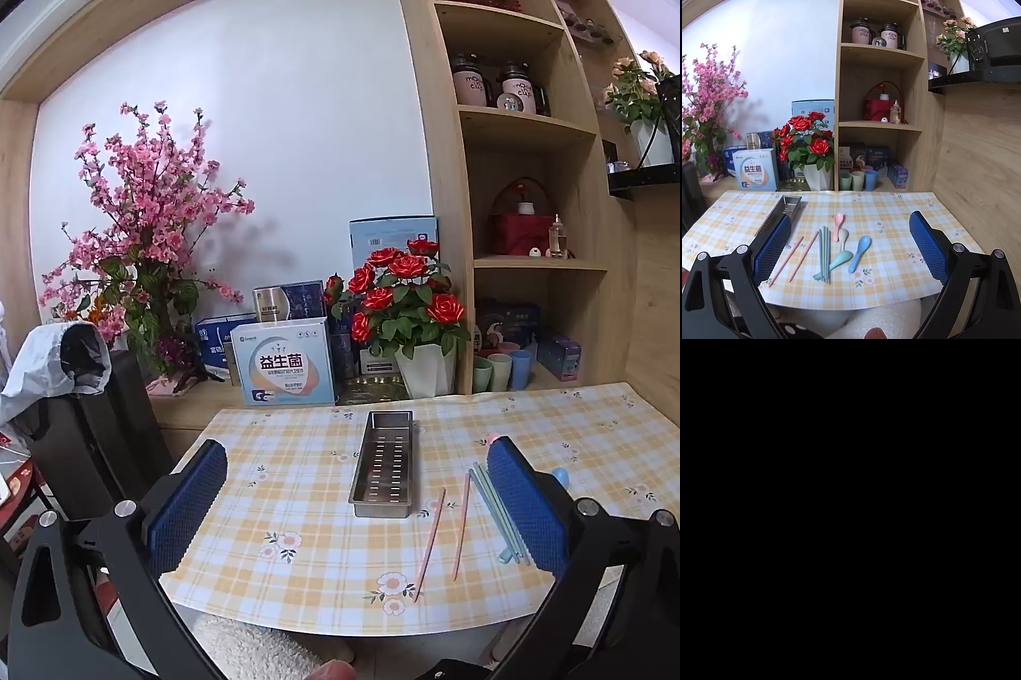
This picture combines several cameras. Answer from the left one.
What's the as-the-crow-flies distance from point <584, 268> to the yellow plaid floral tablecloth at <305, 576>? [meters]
0.89 m
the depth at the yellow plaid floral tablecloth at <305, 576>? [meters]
0.36 m
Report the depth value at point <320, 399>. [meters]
0.91 m
